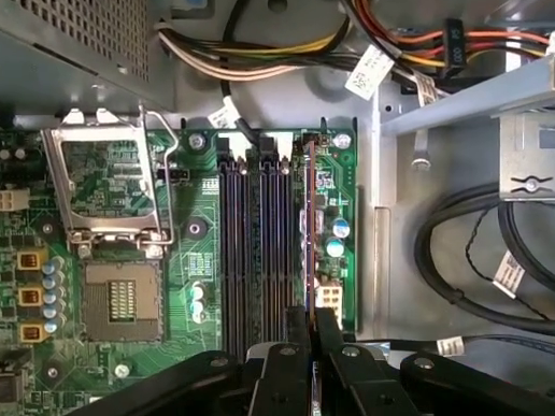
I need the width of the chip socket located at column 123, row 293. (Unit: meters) roughly 0.040 meters
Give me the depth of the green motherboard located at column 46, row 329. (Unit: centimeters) roughly 21.4 centimeters
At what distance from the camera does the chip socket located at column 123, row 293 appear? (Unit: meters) roughly 0.214 meters
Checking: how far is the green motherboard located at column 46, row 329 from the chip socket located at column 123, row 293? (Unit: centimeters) roughly 4.3 centimeters
